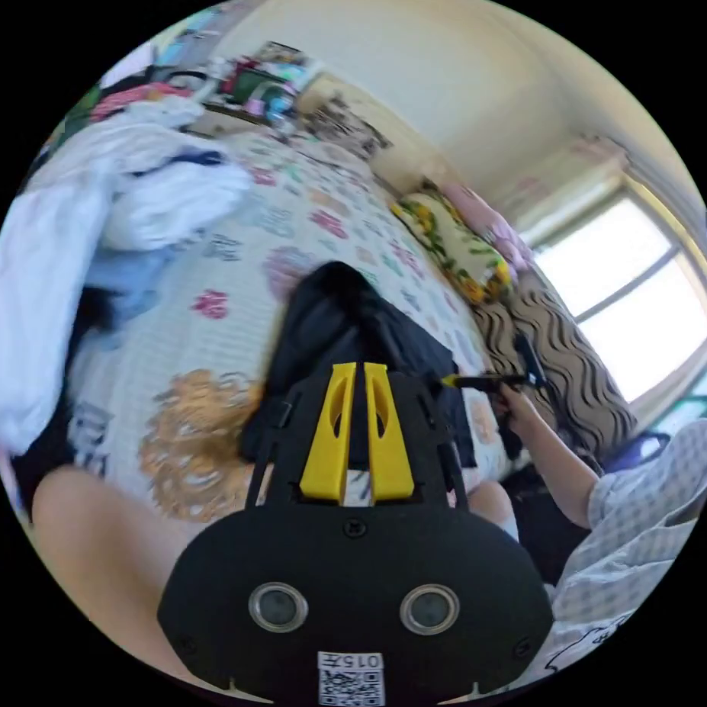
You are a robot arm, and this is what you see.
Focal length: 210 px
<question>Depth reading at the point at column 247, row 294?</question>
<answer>Roughly 26.8 cm.</answer>
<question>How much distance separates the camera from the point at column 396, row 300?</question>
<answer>Close to 51.8 cm.</answer>
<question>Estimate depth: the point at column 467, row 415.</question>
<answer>The camera is 49.8 cm from the point at column 467, row 415.</answer>
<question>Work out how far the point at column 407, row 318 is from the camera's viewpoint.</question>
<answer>The camera is 45.3 cm from the point at column 407, row 318.</answer>
